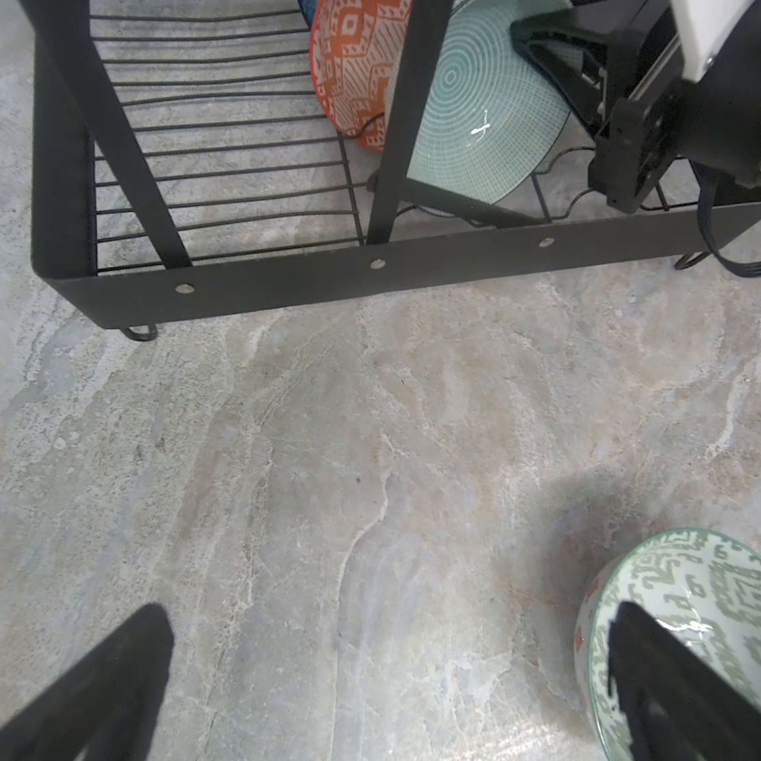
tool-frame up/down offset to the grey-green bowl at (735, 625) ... 13.2cm down
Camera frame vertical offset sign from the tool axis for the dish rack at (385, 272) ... up
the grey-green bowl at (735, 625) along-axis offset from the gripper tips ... 9.1cm
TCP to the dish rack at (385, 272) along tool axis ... 18.1cm
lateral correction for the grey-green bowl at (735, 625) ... right
